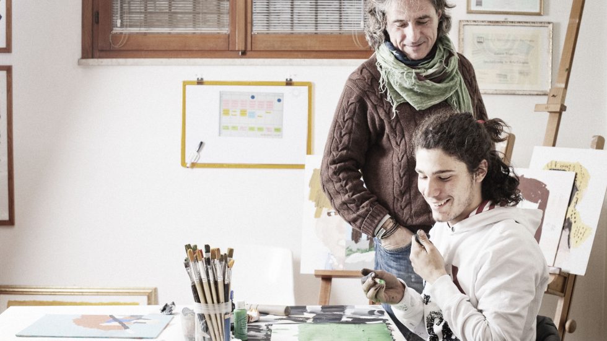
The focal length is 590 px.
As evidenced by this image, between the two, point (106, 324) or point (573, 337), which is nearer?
point (106, 324)

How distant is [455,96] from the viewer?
1756mm

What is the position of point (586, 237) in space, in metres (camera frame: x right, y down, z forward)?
(1.10, 0.26, 2.29)

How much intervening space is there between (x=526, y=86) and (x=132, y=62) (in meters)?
1.93

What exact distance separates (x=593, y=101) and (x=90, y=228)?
8.26 feet

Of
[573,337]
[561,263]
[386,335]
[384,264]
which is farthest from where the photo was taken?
[573,337]

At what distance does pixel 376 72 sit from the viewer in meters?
1.78

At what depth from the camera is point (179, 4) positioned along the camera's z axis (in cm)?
298

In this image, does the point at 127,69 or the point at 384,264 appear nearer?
the point at 384,264

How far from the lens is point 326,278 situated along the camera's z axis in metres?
2.68

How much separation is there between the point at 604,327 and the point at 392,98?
1.78 m

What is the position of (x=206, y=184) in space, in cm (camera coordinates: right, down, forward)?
(-48, 7, 292)

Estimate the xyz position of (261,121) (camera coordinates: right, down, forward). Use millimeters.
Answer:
(-207, -242, 2898)

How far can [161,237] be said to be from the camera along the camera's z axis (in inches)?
115

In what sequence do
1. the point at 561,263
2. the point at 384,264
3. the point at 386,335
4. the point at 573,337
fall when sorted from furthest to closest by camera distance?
the point at 573,337 > the point at 561,263 > the point at 384,264 > the point at 386,335

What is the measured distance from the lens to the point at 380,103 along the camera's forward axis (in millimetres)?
1742

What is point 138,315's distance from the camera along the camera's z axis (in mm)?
1599

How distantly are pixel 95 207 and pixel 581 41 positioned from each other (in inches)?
98.2

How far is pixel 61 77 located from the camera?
9.52 feet

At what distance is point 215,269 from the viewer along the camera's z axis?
131 cm

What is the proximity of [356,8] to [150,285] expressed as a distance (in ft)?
5.69

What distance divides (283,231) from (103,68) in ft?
3.95

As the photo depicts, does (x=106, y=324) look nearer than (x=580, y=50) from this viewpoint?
Yes
